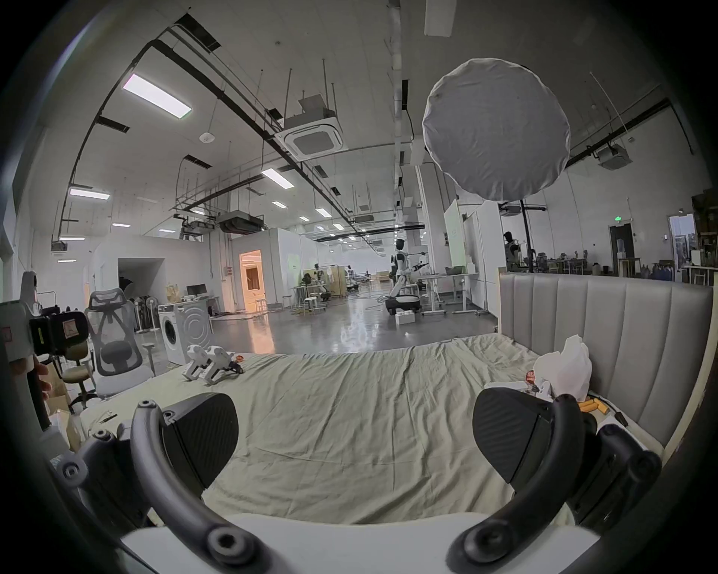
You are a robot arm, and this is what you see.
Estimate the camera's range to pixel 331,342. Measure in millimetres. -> 3146 mm.
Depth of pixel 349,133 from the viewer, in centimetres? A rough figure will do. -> The camera is 528 cm from pixel 349,133.
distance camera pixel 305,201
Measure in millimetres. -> 7913 mm, roughly.
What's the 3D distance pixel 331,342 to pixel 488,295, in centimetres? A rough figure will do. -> About 264 cm, straight-line.
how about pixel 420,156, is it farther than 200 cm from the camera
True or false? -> True
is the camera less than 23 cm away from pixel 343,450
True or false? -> False
